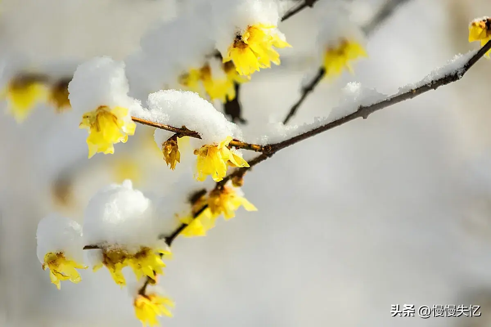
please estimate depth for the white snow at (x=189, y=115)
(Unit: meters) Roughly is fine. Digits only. 0.16
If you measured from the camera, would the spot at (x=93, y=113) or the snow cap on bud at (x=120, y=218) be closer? spot at (x=93, y=113)
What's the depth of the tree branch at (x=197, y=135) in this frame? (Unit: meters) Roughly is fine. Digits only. 0.16
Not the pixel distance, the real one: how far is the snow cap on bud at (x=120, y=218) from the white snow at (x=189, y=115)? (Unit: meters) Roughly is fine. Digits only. 0.07
